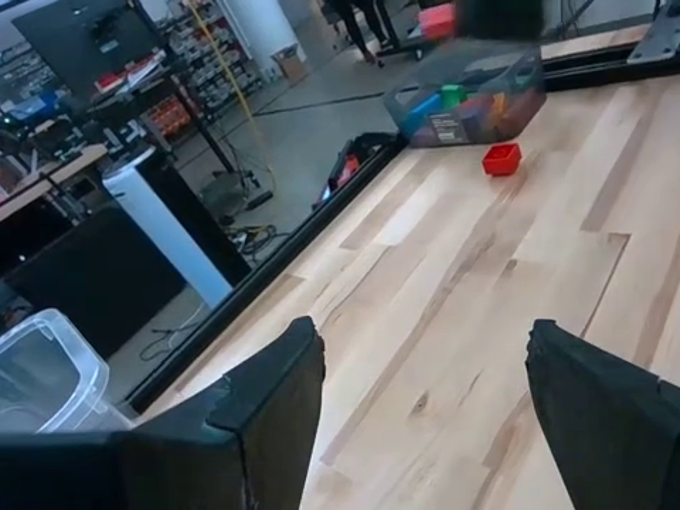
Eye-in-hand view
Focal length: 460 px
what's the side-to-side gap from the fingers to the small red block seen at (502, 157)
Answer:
About 11.6cm right, I think.
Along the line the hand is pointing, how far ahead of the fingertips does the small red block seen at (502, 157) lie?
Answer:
41.3cm along the approach axis.
